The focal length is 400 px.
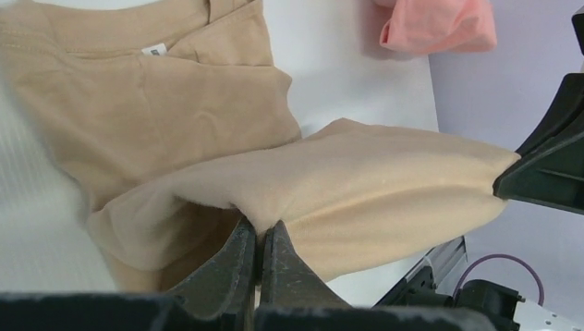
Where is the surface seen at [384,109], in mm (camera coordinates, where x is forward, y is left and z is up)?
(602, -138, 83)

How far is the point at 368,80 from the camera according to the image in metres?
0.572

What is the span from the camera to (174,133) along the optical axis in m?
0.314

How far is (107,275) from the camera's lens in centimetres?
27.2

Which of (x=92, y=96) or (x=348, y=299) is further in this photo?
(x=348, y=299)

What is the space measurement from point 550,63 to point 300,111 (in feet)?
1.594

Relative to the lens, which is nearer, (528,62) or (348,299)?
(348,299)

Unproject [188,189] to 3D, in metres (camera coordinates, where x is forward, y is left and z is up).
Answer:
(0.158, 0.041, -0.009)

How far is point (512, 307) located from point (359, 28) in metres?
0.422

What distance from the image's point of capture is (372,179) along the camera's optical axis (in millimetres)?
180

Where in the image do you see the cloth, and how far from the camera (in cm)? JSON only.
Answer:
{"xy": [354, 196], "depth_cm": 17.2}

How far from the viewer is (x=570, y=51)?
65.3 centimetres

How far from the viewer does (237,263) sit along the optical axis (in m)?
0.097

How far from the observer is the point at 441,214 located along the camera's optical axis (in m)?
0.219

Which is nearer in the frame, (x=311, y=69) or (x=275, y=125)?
(x=275, y=125)

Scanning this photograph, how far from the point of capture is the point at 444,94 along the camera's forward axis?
2.572ft

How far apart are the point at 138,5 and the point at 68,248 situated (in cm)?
18.8

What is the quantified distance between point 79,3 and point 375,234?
0.822 feet
